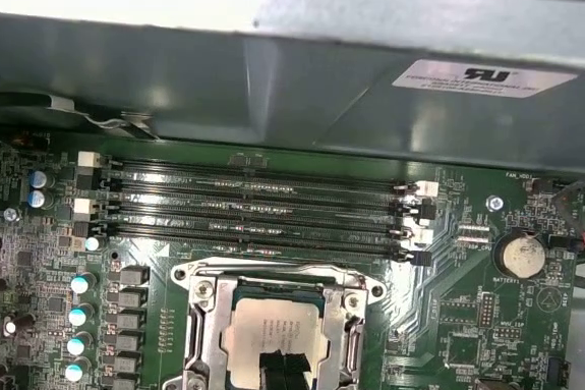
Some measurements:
Hey, how wide's the round coin battery at pixel (516, 257) in millimetres? Digits only.
23
Please determine how far apart the cpu at pixel (272, 329) and the round coin battery at pixel (516, 257) are. Report lengths in millimetres. Digits only.
121
